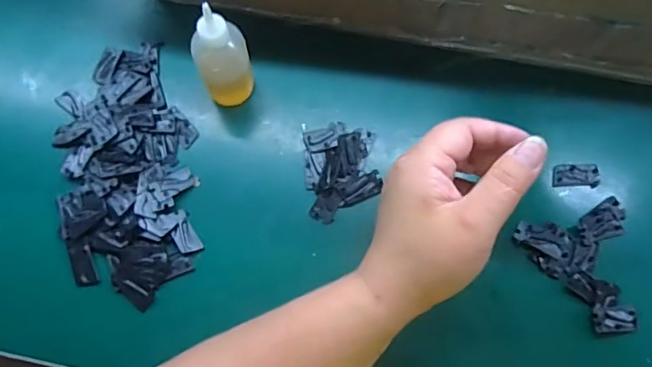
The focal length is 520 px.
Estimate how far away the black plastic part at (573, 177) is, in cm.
40.5
